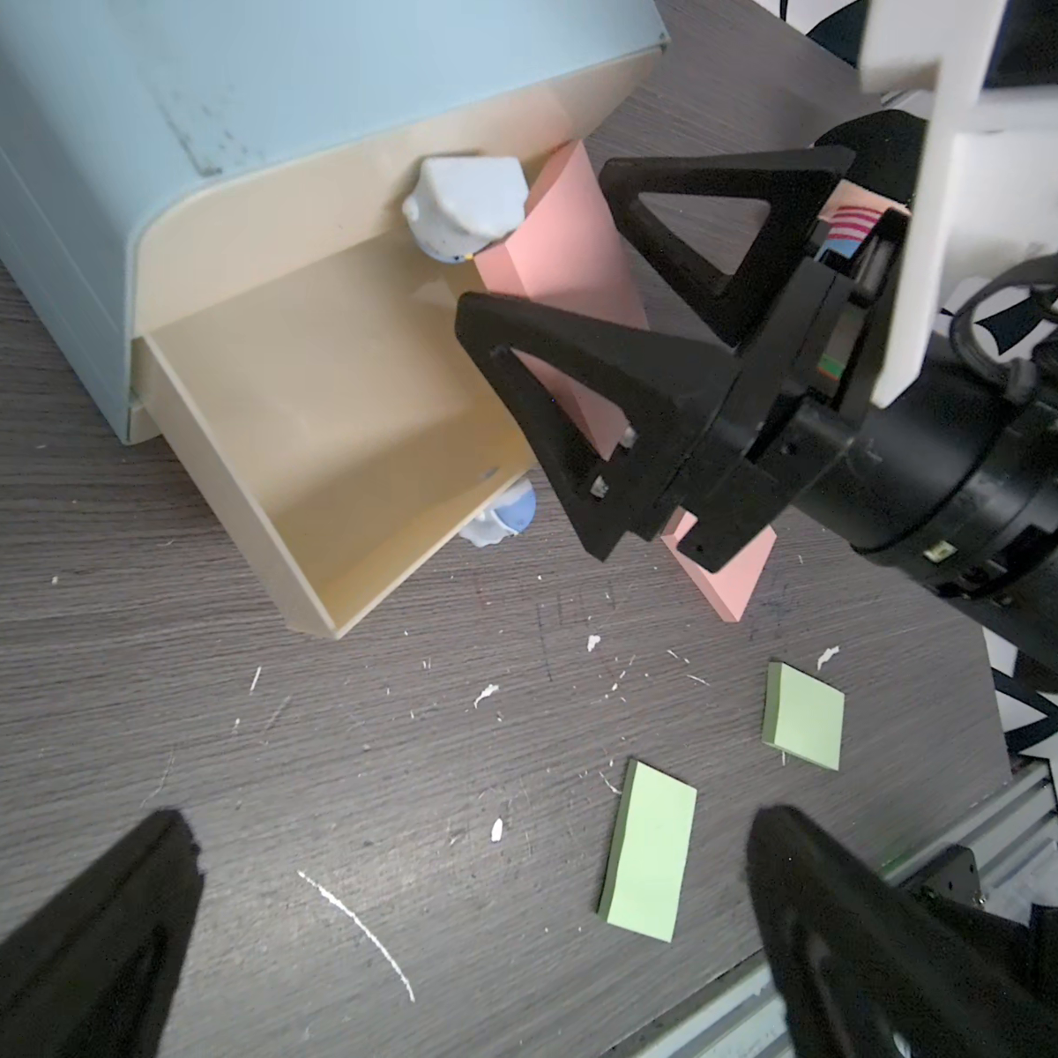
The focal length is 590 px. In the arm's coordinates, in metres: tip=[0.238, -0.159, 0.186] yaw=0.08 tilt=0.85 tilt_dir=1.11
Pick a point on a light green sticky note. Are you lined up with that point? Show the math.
Light green sticky note: pixel (655, 813)
Where the gripper would land if lowered straight down: (247, 729)
Offset right in the image ≈ 0.224 m
Offset up in the image ≈ -0.054 m
Image right, in the arm's axes = (cos(yaw), sin(yaw)) = (cos(0.08), sin(0.08)) = (0.997, 0.080)
Image up, in the arm's axes = (-sin(yaw), cos(yaw)) = (-0.080, 0.997)
Move = offset right * image right + offset up * image up = 0.224 * (0.997, 0.080) + (-0.054) * (-0.080, 0.997) = (0.228, -0.036) m
Target = tip + move = (0.238, -0.159) + (0.228, -0.036) = (0.466, -0.195) m
Length of the move = sqrt(0.228^2 + (-0.036)^2) = 0.231 m
Lined up (within 0.02 m)? 0.231 >= 0.02, so no
